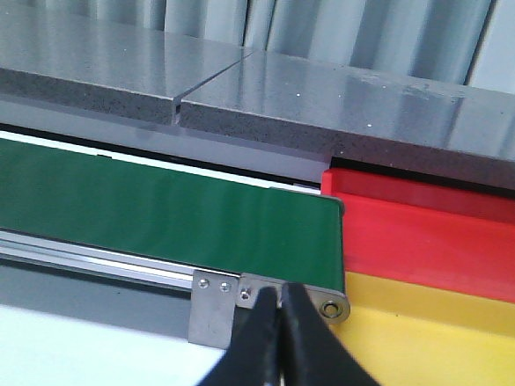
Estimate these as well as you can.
Question: To put the yellow plastic tray at (460, 356) at the long matte green belt at (106, 202), which way in the frame must it move? Answer with up or down.
Answer: up

Question: Image-frame direction for moving the yellow plastic tray at (460, 356) into line with the gripper: left or right?
Answer: left

Question: Which lateral direction should the end effector move to get clear of the long matte green belt at (106, 202)?
Answer: right

